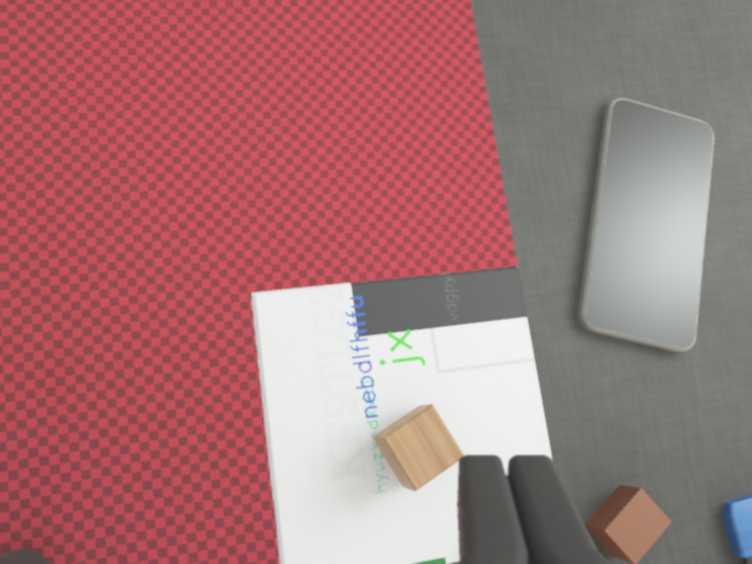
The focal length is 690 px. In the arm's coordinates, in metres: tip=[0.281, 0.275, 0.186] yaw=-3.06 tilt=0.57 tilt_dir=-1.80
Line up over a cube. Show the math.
Cube: pixel (418, 447)
Going straight down, the gripper lands at: (352, 450)
Error right in the image ~ 0.029 m
Error up in the image ~ 0.002 m
Image right, in the arm's axes = (cos(yaw), sin(yaw)) = (cos(-3.06), sin(-3.06)) = (-0.997, -0.082)
Image up, in the arm's axes = (-sin(yaw), cos(yaw)) = (0.082, -0.997)
Move = error right * image right + error up * image up = 0.029 * (-0.997, -0.082) + 0.002 * (0.082, -0.997) = (-0.029, -0.004) m
Goal = tip + move = (0.281, 0.275) + (-0.029, -0.004) = (0.252, 0.271) m
Length of the move = sqrt((-0.029)**2 + (-0.004)**2) = 0.029 m
Lined up already (within 0.02 m)? 0.029 >= 0.02, so no
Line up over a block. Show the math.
Block: pixel (628, 523)
Going straight down, the gripper lands at: (352, 450)
Error right in the image ~ 0.145 m
Error up in the image ~ -0.039 m
Image right, in the arm's axes = (cos(yaw), sin(yaw)) = (cos(-3.06), sin(-3.06)) = (-0.997, -0.082)
Image up, in the arm's axes = (-sin(yaw), cos(yaw)) = (0.082, -0.997)
Move = error right * image right + error up * image up = 0.145 * (-0.997, -0.082) + (-0.039) * (0.082, -0.997) = (-0.148, 0.027) m
Goal = tip + move = (0.281, 0.275) + (-0.148, 0.027) = (0.133, 0.302) m
Length of the move = sqrt((-0.148)**2 + 0.027**2) = 0.150 m
Lined up already (within 0.02 m)? 0.150 >= 0.02, so no
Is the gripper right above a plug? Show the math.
Plug: pixel (739, 526)
Going straight down, the gripper lands at: (352, 450)
Error right in the image ~ 0.222 m
Error up in the image ~ -0.044 m
Image right, in the arm's axes = (cos(yaw), sin(yaw)) = (cos(-3.06), sin(-3.06)) = (-0.997, -0.082)
Image up, in the arm's axes = (-sin(yaw), cos(yaw)) = (0.082, -0.997)
Move = error right * image right + error up * image up = 0.222 * (-0.997, -0.082) + (-0.044) * (0.082, -0.997) = (-0.225, 0.026) m
Goal = tip + move = (0.281, 0.275) + (-0.225, 0.026) = (0.056, 0.301) m
Length of the move = sqrt((-0.225)**2 + 0.026**2) = 0.226 m
Lined up (within 0.02 m)? 0.226 >= 0.02, so no
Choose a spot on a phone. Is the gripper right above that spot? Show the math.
Phone: pixel (648, 227)
Going straight down, the gripper lands at: (352, 450)
Error right in the image ~ 0.181 m
Error up in the image ~ 0.133 m
Image right, in the arm's axes = (cos(yaw), sin(yaw)) = (cos(-3.06), sin(-3.06)) = (-0.997, -0.082)
Image up, in the arm's axes = (-sin(yaw), cos(yaw)) = (0.082, -0.997)
Move = error right * image right + error up * image up = 0.181 * (-0.997, -0.082) + 0.133 * (0.082, -0.997) = (-0.170, -0.147) m
Goal = tip + move = (0.281, 0.275) + (-0.170, -0.147) = (0.111, 0.128) m
Length of the move = sqrt((-0.170)**2 + (-0.147)**2) = 0.225 m
Lined up (within 0.02 m)? 0.225 >= 0.02, so no
